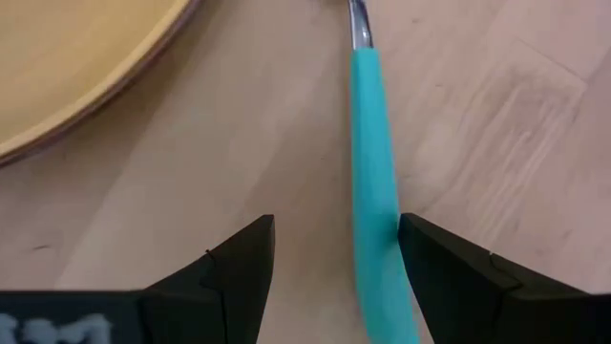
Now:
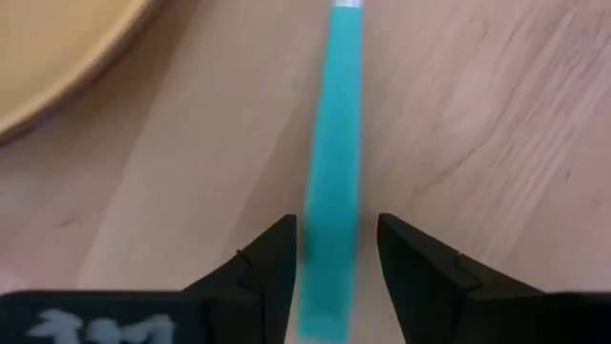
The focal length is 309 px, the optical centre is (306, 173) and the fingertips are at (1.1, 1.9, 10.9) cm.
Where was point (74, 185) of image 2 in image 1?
[53, 210]
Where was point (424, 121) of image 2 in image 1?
[395, 171]
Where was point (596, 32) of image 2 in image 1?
[540, 105]
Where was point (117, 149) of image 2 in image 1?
[102, 177]
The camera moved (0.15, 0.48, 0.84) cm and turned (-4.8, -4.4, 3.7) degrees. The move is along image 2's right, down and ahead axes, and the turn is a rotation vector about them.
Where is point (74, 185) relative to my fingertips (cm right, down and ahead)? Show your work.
In image 1: (53, 210)
Lens distortion: small
Corrected for the turn = (53, 210) rotated by (4.8, 4.4, -3.7) degrees = (94, 197)
Disparity in x = 94 - 74 = 20 px
Pixels from centre = 94 - 306 = -212 px
Depth = (focal length * move right - pixels from centre * move ahead) / disparity = (309 * 0.15 - (-212) * 0.84) / 20 = (46.35 - (-178.08)) / 20 = 224.43 / 20 = 11.2 cm
Right of the camera = (x - centre x) * depth / focal length = (74 - 306) * 11.2 / 309 = -8.4 cm
Down from the camera = (y - centre y) * depth / focal length = (185 - 173) * 11.2 / 309 = 0.4 cm
Offset = (right, down, depth) - fingertips = (-8.4, 0.4, 11.2) - (1.1, 1.9, 10.9) = (-9.5, -1.5, 0.3) cm
Would the fingertips close on that exact spot? no
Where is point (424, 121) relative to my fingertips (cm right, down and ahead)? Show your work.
In image 1: (395, 171)
Lens distortion: small
Corrected for the turn = (395, 171) rotated by (4.8, 4.4, -3.7) degrees = (421, 138)
Disparity in y = 138 - 121 = 17 px
Pixels from centre = 138 - 173 = -35 px
Depth = (focal length * move down - pixels from centre * move ahead) / disparity = (309 * 0.48 - (-35) * 0.84) / 17 = (148.32 - (-29.4)) / 17 = 177.72 / 17 = 10.5 cm
Right of the camera = (x - centre x) * depth / focal length = (424 - 306) * 10.5 / 309 = 4.0 cm
Down from the camera = (y - centre y) * depth / focal length = (121 - 173) * 10.5 / 309 = -1.8 cm
Offset = (right, down, depth) - fingertips = (4.0, -1.8, 10.5) - (1.1, 1.9, 10.9) = (2.9, -3.7, -0.4) cm
Would the fingertips close on that exact spot? no
